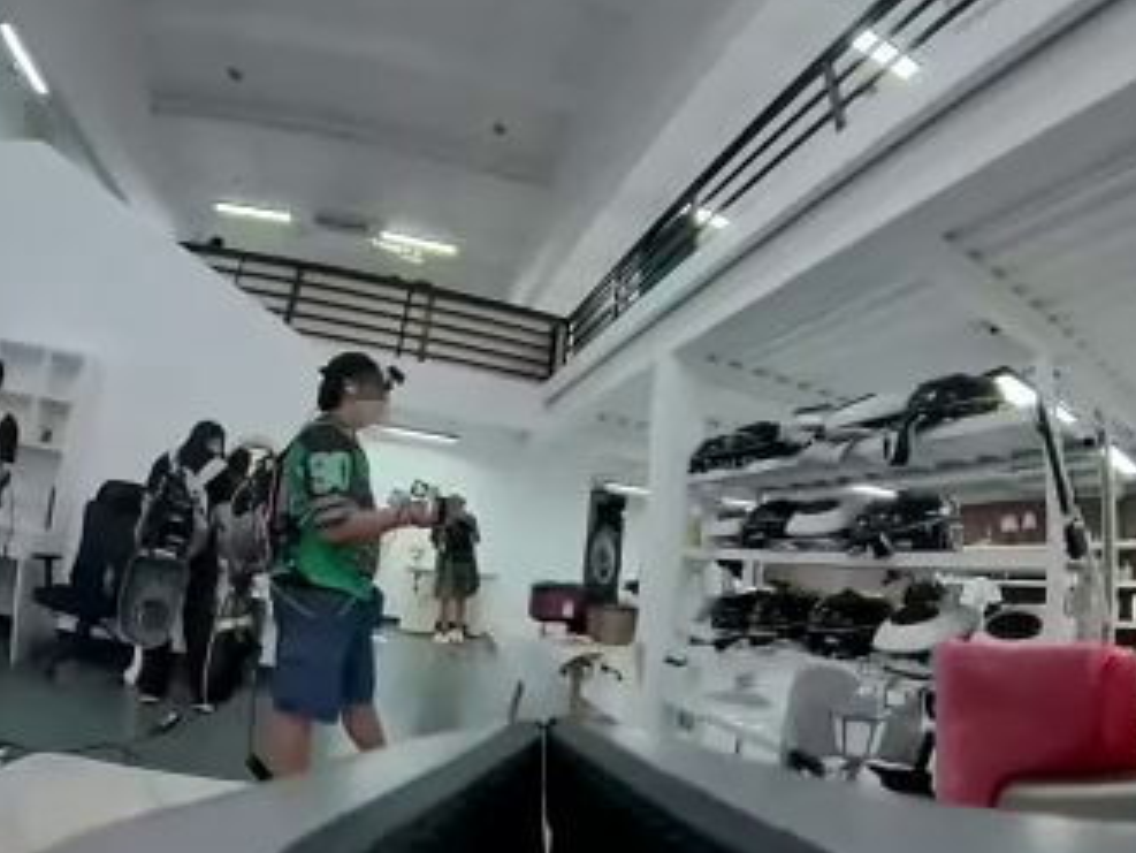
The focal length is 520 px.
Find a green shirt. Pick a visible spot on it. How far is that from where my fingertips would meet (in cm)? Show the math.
Where the fingertips would meet: at (569, 709), depth ≈ 11.0 cm
Green shirt: at (326, 467), depth ≈ 158.5 cm
Ahead = object depth − fingertip depth = 158.5 − 11.0 = 147.5 cm
Right of the fingertips ≈ -66.5 cm
Down from the fingertips ≈ -6.0 cm
Straight-line distance = √(ahead² + right² + down²) = √(147.5² + (-66.5)² + (-6.0)²) = 161.9 cm
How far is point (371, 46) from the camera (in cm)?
446.1
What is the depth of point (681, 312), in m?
3.093
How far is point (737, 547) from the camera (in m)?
2.502
